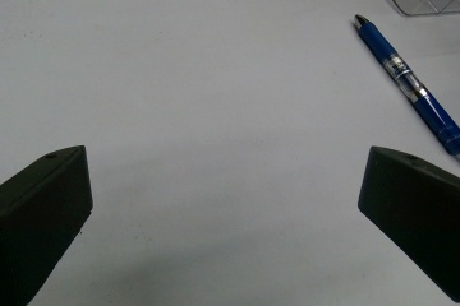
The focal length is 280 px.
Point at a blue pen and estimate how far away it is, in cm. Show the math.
Location: (414, 92)
Edges: (408, 97), (423, 84)
Size in pixels = √((423 − 408)² + (97 − 84)²) = 20 px
Real size ≈ 1.3 cm
Distance from the camera = focal length × real size ÷ size in pixels = 280 × 1.3 ÷ 20 = 18.2 cm
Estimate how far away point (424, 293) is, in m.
0.13
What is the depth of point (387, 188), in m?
0.08
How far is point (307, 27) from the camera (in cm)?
23.4
